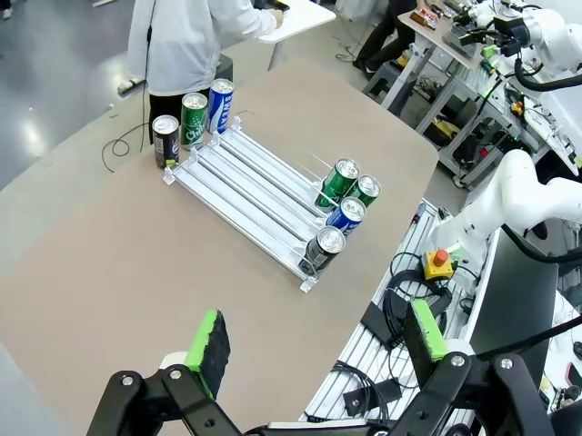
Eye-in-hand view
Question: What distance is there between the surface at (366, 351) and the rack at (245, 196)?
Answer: It's about 47.4 cm.

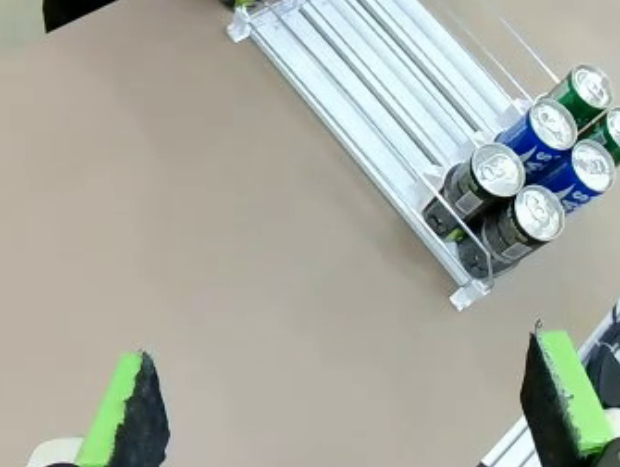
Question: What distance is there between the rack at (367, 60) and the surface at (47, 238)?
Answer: It's about 38.8 cm.

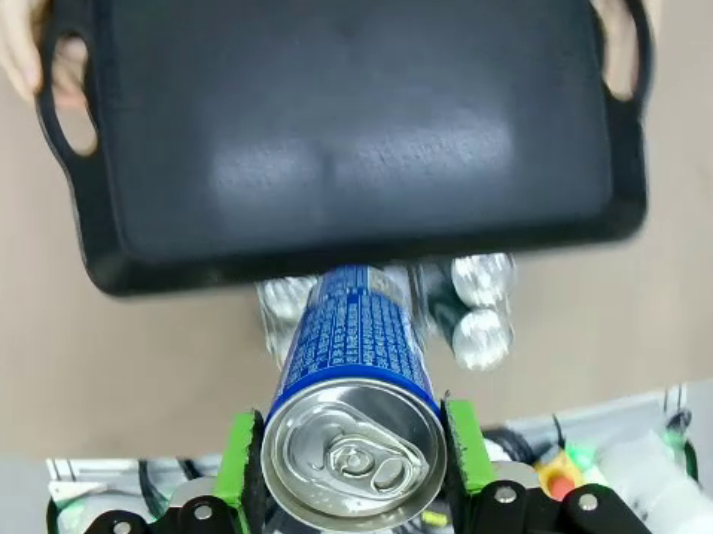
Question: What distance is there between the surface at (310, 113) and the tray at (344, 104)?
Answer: It's about 2.3 cm.

